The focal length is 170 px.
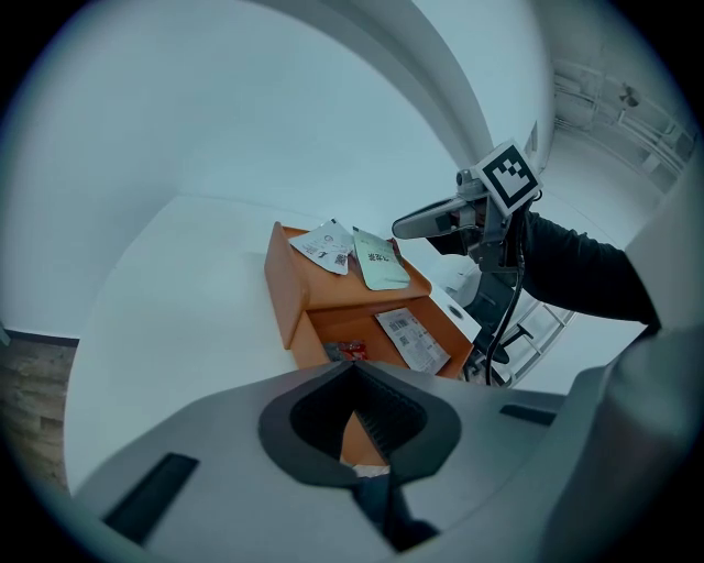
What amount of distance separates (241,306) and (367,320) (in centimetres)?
17.4

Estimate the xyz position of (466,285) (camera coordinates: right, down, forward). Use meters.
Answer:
(1.441, 0.068, 1.849)

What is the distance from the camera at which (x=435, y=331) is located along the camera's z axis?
274 mm

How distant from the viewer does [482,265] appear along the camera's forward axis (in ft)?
0.619

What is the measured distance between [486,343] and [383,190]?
4.906 ft

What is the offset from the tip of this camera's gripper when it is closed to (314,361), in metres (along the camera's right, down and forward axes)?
(-0.042, 0.018, 0.026)

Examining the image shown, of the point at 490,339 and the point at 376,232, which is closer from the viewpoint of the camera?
the point at 376,232

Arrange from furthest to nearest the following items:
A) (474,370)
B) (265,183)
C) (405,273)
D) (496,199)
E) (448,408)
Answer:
(474,370), (265,183), (405,273), (496,199), (448,408)

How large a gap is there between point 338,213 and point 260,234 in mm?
376

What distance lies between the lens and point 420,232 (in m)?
0.205

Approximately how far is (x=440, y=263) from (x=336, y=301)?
60.65 inches

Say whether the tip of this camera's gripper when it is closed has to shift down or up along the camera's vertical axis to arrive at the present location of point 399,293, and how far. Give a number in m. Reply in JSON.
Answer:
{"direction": "up", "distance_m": 0.035}

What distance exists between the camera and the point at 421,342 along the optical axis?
0.248 meters

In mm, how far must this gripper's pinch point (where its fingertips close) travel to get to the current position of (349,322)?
116

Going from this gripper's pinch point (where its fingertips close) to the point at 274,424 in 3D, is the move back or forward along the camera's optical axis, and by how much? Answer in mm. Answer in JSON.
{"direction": "back", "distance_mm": 70}

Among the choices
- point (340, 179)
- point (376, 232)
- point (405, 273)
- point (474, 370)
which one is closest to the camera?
point (405, 273)

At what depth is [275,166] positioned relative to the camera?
1.335 feet

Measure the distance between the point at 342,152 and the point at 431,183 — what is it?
21.32 inches

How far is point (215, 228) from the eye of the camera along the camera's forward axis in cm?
26.7

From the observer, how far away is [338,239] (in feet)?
0.802

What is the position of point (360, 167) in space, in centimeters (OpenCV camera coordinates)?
(2.9, -41.2, 54.0)

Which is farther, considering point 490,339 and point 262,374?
point 490,339

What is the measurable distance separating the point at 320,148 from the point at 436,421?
2.018ft

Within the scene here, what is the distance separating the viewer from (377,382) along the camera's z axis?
8.0 cm

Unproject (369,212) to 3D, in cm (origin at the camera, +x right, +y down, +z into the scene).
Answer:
(7.4, -29.7, 70.1)

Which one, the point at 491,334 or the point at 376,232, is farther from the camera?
the point at 491,334

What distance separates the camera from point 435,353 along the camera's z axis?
0.793ft
